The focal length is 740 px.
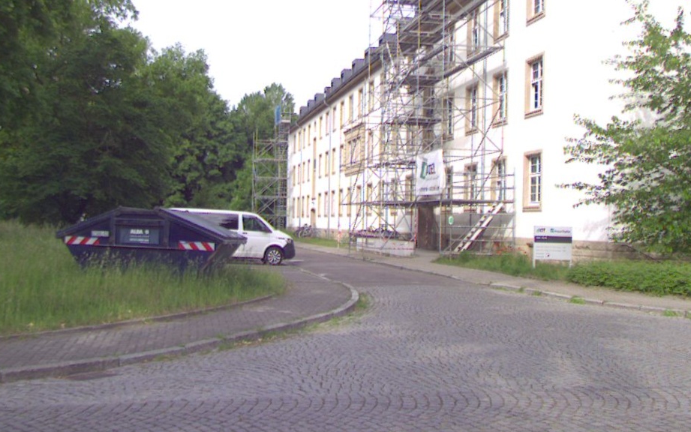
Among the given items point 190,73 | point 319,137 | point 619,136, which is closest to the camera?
point 619,136

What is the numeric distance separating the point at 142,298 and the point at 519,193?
832 inches

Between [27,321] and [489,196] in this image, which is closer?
[27,321]

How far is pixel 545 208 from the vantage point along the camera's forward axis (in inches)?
1108

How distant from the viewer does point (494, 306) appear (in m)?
14.2

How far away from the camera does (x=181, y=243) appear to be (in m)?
14.0

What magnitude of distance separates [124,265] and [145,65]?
4041cm

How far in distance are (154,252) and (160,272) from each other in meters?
1.09

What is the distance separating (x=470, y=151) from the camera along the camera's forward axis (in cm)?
3512

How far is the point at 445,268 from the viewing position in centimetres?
2580

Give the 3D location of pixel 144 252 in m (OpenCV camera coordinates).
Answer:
(-3.86, 0.68, 14.01)

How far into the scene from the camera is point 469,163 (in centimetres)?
3513

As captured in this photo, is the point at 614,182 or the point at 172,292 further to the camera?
the point at 614,182

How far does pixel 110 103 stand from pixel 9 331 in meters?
33.2

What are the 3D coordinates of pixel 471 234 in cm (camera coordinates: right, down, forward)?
(488, 70, 2969)

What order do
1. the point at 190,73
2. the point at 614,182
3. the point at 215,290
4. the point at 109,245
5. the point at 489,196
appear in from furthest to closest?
the point at 190,73
the point at 489,196
the point at 614,182
the point at 215,290
the point at 109,245

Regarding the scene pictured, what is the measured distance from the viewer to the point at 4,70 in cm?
2702

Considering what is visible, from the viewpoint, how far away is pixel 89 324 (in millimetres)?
10176

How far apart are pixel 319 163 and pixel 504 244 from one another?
41.0m

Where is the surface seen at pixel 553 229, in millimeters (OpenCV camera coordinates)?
(6315, 387, 23460)

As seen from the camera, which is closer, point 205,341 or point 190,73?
point 205,341

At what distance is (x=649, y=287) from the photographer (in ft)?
58.7

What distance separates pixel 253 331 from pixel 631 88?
17.6 meters
